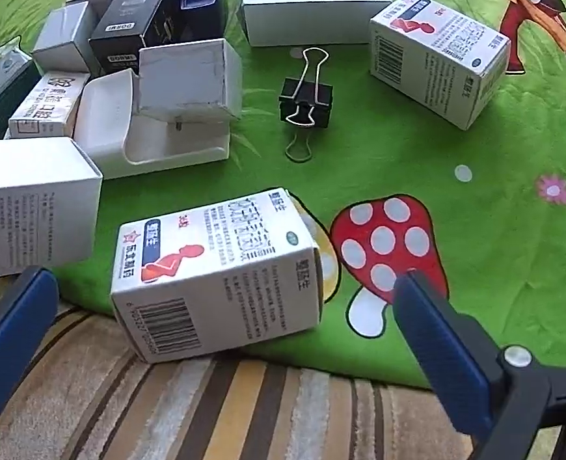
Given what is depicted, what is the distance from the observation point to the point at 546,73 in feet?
0.682

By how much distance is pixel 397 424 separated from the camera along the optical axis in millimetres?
124

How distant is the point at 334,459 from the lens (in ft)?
0.364

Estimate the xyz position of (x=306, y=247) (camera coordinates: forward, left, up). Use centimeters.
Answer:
(12.6, -0.7, -0.6)

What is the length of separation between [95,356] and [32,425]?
0.041 m

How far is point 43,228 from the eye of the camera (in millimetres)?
126

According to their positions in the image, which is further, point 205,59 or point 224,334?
point 205,59

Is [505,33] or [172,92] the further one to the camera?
[505,33]

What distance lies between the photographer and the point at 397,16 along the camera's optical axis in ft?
0.591

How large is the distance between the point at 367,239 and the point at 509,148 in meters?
0.096

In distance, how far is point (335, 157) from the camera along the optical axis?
19.6 centimetres

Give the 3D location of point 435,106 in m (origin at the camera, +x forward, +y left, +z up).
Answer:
(0.194, -0.083, 0.061)

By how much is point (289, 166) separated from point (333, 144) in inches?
1.00

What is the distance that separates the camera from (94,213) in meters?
0.140

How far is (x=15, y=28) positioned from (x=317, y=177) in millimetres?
315

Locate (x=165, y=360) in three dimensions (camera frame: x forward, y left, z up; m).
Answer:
(0.140, 0.042, -0.050)

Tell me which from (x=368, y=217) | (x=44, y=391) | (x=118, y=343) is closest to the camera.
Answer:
(x=44, y=391)

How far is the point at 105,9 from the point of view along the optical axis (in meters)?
0.219

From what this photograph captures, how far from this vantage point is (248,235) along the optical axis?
0.438 feet

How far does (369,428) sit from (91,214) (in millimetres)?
126

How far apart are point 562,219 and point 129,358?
0.693ft

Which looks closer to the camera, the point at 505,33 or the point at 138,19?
the point at 138,19

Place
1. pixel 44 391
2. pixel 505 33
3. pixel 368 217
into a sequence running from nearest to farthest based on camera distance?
1. pixel 44 391
2. pixel 368 217
3. pixel 505 33
